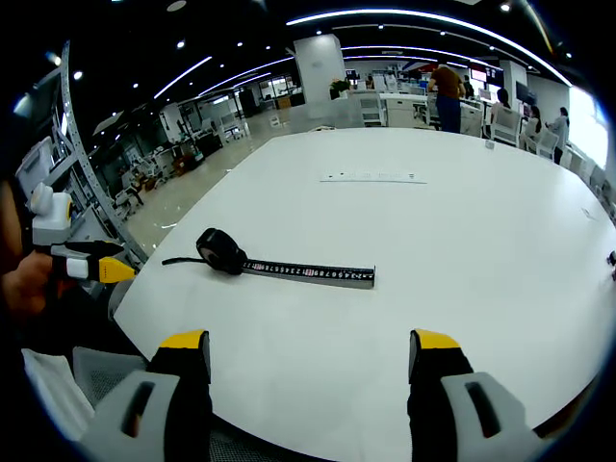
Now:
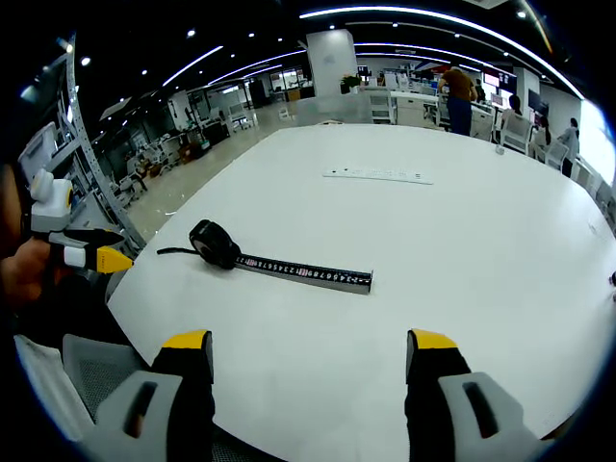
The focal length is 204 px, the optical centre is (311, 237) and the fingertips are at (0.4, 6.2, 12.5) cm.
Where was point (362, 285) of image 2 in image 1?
[365, 281]
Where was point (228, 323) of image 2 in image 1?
[234, 326]
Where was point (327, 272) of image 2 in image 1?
[332, 271]
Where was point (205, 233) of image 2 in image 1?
[212, 240]
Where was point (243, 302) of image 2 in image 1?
[251, 305]
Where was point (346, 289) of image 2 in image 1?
[351, 285]
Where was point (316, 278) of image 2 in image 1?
[322, 277]
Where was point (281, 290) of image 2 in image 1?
[287, 291]
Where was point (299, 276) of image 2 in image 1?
[306, 276]
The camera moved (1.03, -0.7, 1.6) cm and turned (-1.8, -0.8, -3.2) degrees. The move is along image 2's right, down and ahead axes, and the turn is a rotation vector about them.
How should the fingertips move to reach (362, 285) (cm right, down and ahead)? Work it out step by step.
Match in image 1: (365, 281)
Lens distortion: small
With the camera's turn undone = (365, 281) rotated by (1.8, 0.8, 3.2) degrees = (365, 277)
Parallax in y = 277 − 285 = -8 px, too small to triangulate
Estimated depth ≈ 26.8 cm
Right of the camera ≈ 6.9 cm
Down from the camera ≈ 6.6 cm
Offset = (right, down, depth) − fingertips = (6.9, 6.6, 26.8) − (0.4, 6.2, 12.5) = (6.5, 0.4, 14.3) cm
If I closed now, would that point be between the fingertips? no
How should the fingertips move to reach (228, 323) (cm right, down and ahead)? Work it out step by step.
Match in image 1: (234, 326)
Lens distortion: too large to triangulate
Estimated depth ≈ 26.9 cm
Right of the camera ≈ -12.5 cm
Down from the camera ≈ 12.9 cm
Offset = (right, down, depth) − fingertips = (-12.5, 12.9, 26.9) − (0.4, 6.2, 12.5) = (-12.9, 6.7, 14.4) cm
If I closed now, would that point be between the fingertips? no
